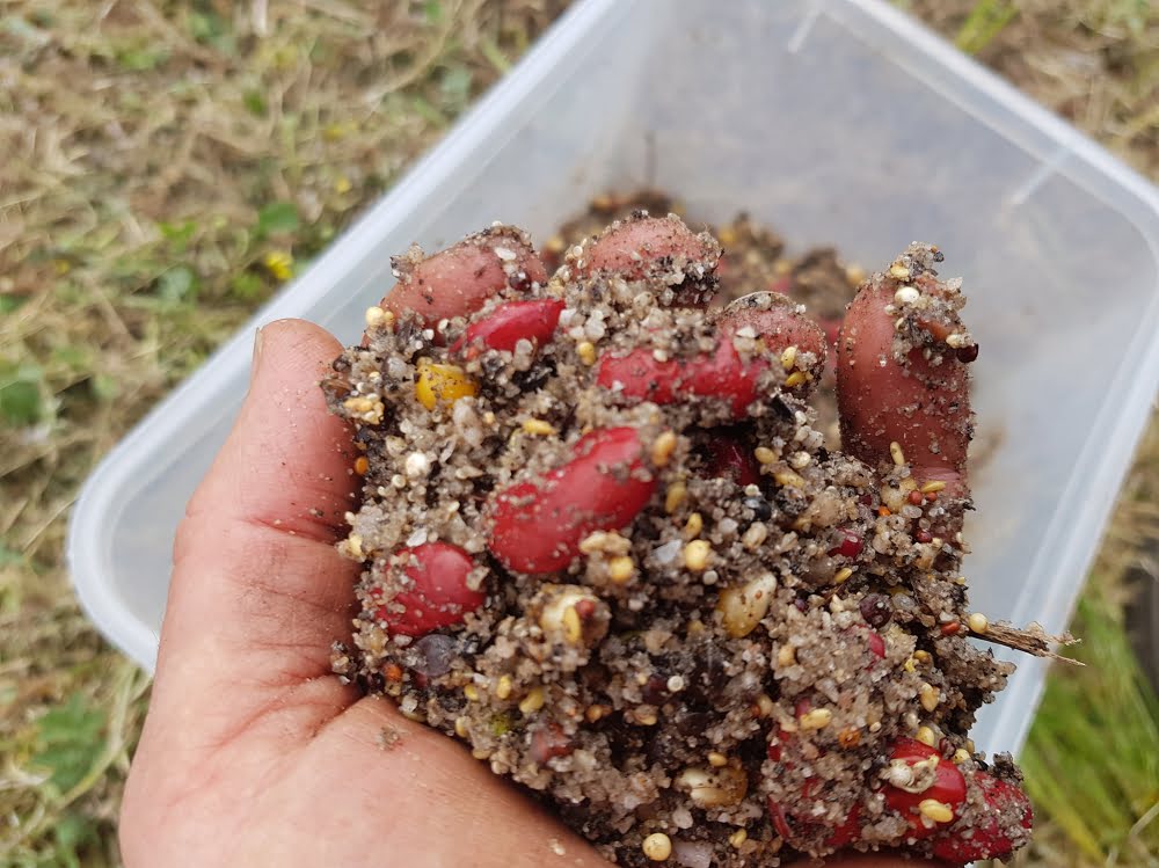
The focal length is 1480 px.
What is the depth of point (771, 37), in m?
0.308
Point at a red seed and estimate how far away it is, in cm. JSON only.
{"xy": [570, 503], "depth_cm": 18.8}
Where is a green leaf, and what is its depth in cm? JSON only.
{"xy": [70, 742], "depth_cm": 29.0}
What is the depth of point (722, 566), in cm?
19.7
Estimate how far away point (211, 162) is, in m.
0.331
